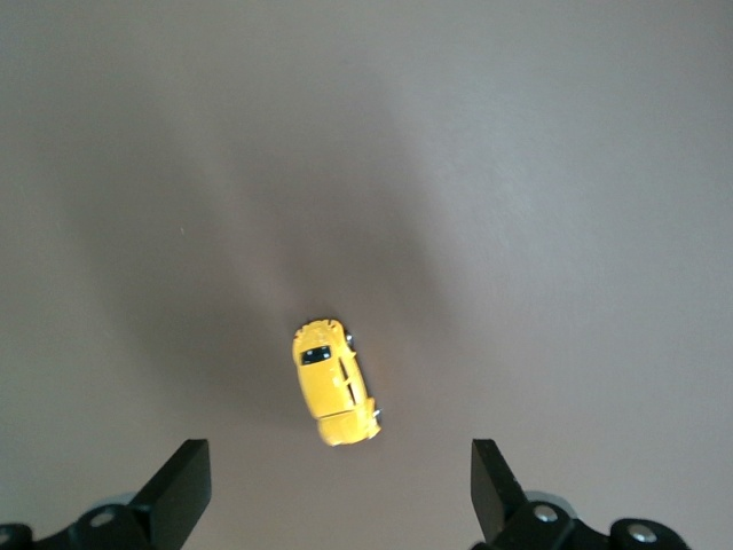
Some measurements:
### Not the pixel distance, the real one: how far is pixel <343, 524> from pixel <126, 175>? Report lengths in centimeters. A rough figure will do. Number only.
36

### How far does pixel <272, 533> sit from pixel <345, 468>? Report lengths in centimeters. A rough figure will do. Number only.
10

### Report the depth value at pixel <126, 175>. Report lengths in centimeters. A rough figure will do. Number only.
37

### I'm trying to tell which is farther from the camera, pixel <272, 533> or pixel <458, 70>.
pixel <272, 533>

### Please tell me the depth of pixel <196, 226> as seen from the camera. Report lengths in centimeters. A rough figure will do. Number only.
36

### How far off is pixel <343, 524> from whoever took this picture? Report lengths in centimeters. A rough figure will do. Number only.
40

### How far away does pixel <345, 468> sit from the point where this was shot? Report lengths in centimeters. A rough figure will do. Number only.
39

